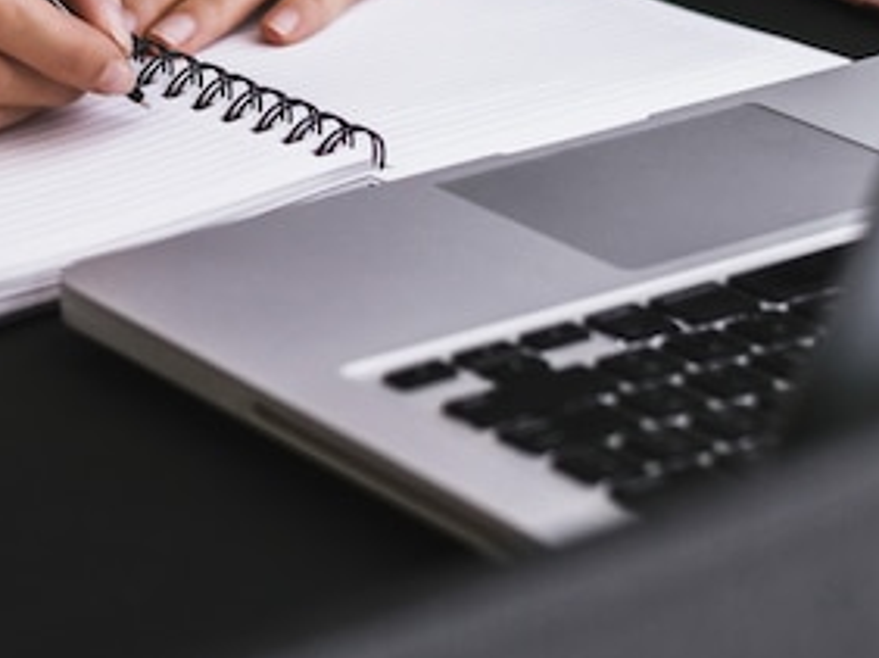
depth reading for the laptop keyboard (inches) = 34.9
the spiral notebook camera depth (inches) = 40.2
estimated depth of the spot at <219, 519> (inches) = 34.9
depth of the spot at <207, 204> (inches) = 39.4
camera-to-spot at <63, 544> distance (inches) = 34.6
Distance (the spiral notebook @ <32, 182>, the spot at <219, 519>) (inches) = 6.2
camera-to-spot at <138, 478> distance (inches) = 35.6
